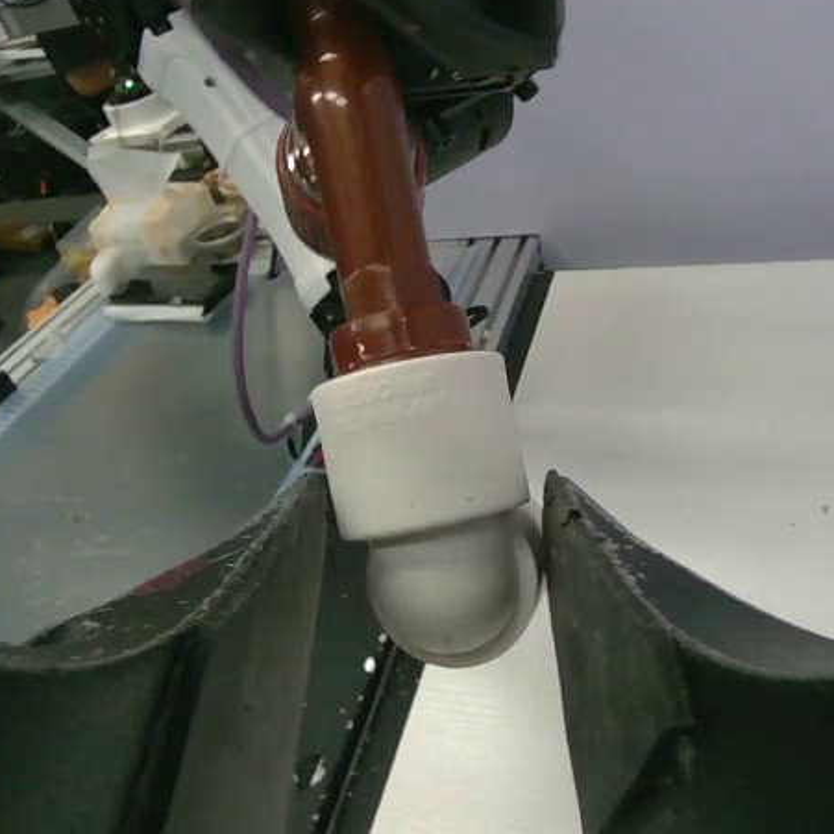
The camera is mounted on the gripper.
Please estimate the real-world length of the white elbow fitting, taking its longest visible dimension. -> 5.7 cm
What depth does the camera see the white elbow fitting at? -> 12.3 cm
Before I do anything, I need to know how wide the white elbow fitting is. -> 3.4 cm
